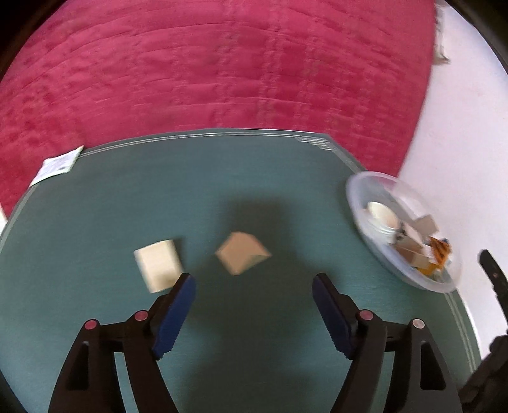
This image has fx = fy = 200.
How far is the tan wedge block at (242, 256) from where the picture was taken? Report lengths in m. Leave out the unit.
0.181

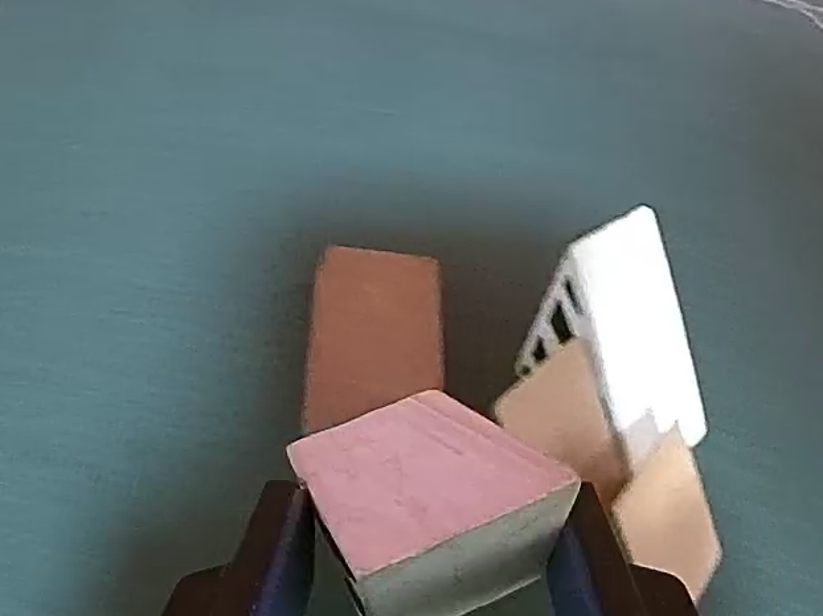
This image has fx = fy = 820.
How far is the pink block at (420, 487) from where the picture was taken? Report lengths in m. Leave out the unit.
0.114

